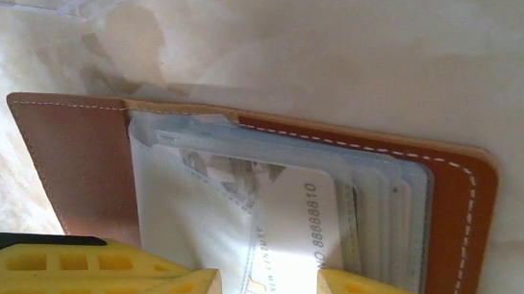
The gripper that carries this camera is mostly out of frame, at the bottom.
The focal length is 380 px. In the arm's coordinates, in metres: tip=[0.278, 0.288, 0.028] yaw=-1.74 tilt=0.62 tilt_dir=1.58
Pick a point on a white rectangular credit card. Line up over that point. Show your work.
White rectangular credit card: at (287, 217)
Where the gripper would land: (285, 268)
Gap right in the image ≈ -0.001 m
Gap up in the image ≈ 0.017 m
Image right, in the arm's axes = (cos(yaw), sin(yaw)) = (cos(-1.74), sin(-1.74)) = (-0.168, -0.986)
Image up, in the arm's axes = (-sin(yaw), cos(yaw)) = (0.986, -0.168)
Move = gap right · image right + gap up · image up = -0.001 · (-0.168, -0.986) + 0.017 · (0.986, -0.168) = (0.017, -0.002) m
Goal = tip + move = (0.278, 0.288) + (0.017, -0.002) = (0.295, 0.286) m
Length of the move = √(0.017² + (-0.002)²) = 0.017 m
Already lined up (within 0.02 m)? 0.017 < 0.02, so yes
